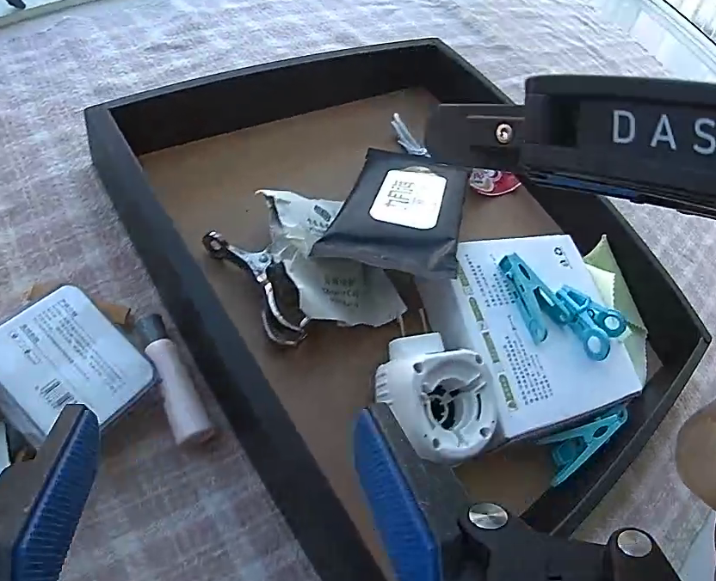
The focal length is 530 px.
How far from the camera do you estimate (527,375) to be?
267 millimetres

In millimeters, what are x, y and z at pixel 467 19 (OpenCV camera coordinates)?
(152, -326, 586)

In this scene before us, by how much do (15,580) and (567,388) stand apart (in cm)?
26.9

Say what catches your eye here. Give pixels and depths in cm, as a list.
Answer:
- pink tube (180, 388): 23.2 cm
- booklet (540, 382): 26.7 cm
- black tray (149, 206): 25.2 cm
- white flat box (63, 363): 19.5 cm

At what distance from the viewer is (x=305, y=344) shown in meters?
0.278

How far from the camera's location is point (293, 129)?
14.58 inches

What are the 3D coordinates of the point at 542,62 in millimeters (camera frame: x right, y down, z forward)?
(240, -270, 583)

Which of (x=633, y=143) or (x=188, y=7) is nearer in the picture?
(x=633, y=143)

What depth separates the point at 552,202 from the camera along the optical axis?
0.406 meters

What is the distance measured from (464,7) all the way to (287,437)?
60.7cm

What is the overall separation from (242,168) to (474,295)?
0.168 meters

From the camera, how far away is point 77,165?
0.300 m

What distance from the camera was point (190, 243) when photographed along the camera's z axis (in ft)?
0.957

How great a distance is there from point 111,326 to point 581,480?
0.825 ft

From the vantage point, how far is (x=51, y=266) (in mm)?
257

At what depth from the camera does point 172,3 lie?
439 mm

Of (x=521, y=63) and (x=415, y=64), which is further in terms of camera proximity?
(x=521, y=63)

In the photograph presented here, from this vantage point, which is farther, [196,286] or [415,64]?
[415,64]
